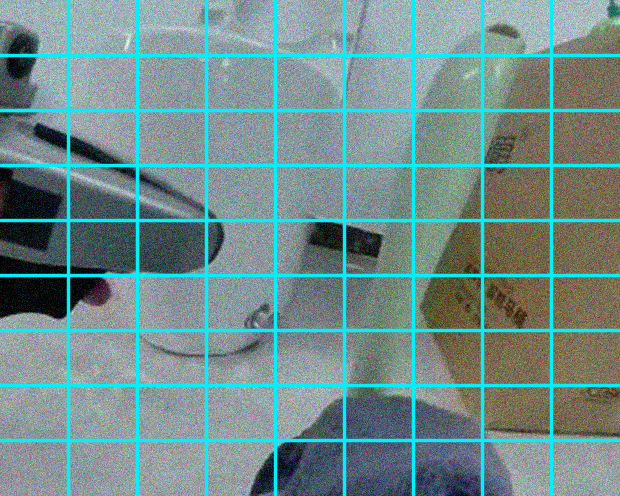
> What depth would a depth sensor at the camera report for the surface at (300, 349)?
55 cm
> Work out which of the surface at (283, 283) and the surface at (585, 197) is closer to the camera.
the surface at (585, 197)
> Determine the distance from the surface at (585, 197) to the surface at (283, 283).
46 cm
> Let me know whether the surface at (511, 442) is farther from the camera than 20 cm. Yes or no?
yes
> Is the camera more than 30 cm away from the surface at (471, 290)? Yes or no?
yes
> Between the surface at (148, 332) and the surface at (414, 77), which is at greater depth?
the surface at (414, 77)
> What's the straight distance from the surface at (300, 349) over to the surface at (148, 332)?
25 cm
